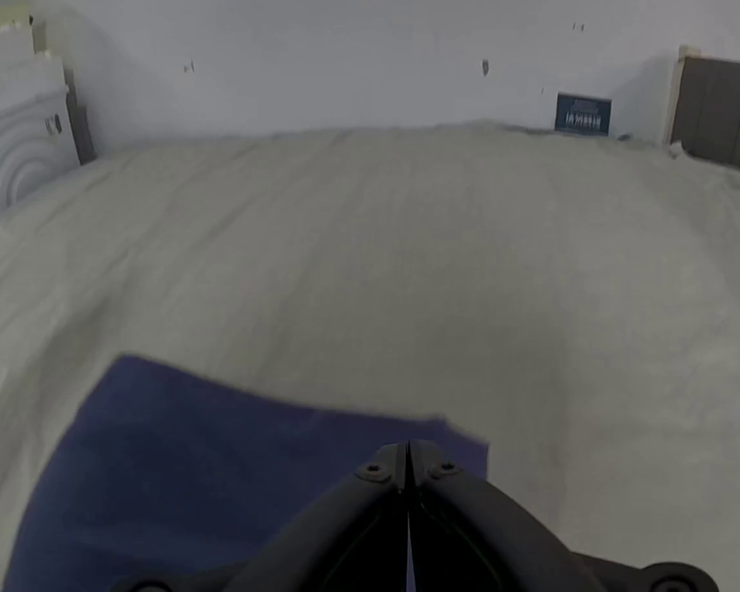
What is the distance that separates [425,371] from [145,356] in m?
0.22

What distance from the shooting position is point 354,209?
1.448ft

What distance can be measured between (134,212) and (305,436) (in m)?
0.53

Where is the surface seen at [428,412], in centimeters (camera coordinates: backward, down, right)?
(-21.1, 7.0, 3.4)

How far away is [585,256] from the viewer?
322mm

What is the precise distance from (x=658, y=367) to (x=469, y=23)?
1.02 meters

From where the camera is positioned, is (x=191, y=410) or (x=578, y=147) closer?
(x=191, y=410)

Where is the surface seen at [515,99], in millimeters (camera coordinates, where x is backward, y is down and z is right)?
(-916, -575, 413)

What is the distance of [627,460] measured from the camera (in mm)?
161

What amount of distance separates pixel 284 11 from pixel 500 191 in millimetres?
945

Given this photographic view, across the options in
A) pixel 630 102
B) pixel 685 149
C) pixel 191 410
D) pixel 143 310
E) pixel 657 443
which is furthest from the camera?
pixel 630 102

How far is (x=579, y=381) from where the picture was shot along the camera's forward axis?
0.694ft

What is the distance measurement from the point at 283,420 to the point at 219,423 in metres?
0.04

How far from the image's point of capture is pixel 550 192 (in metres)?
0.45

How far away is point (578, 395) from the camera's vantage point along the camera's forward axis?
0.20 meters

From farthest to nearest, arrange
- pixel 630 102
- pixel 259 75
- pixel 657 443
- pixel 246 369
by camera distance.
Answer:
pixel 259 75
pixel 630 102
pixel 246 369
pixel 657 443

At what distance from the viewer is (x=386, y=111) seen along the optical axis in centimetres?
101.7

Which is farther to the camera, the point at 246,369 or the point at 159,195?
the point at 159,195

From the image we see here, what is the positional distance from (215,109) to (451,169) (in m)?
0.98

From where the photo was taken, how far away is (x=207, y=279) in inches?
13.50

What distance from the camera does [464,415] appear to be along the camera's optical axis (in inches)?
8.09

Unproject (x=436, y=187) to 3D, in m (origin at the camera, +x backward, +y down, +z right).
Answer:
(-0.486, -0.150, 0.090)

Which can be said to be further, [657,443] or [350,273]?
[350,273]
